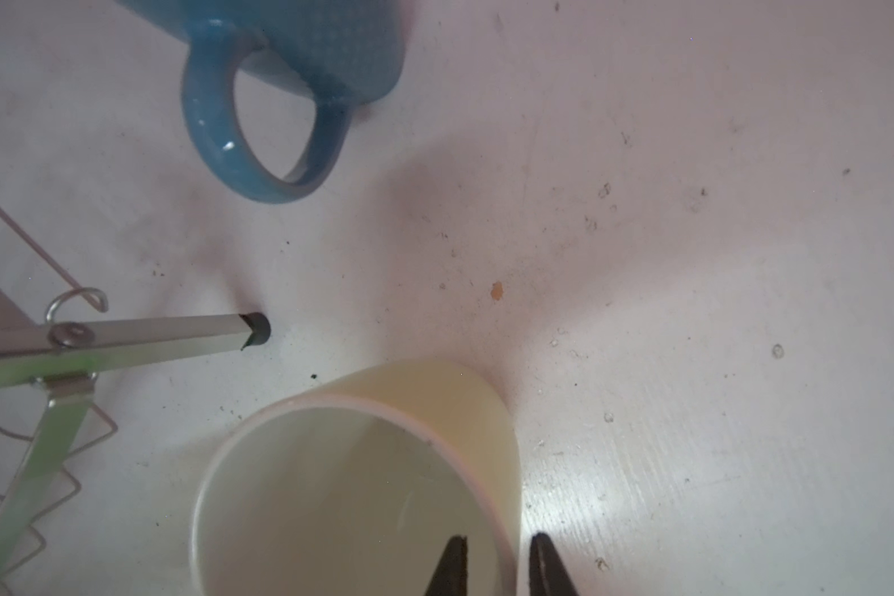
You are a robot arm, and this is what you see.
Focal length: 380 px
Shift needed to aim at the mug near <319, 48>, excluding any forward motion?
left by 5.2cm, then up by 11.0cm
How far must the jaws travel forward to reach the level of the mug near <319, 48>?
around 8.4cm
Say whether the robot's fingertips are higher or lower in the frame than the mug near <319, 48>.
lower
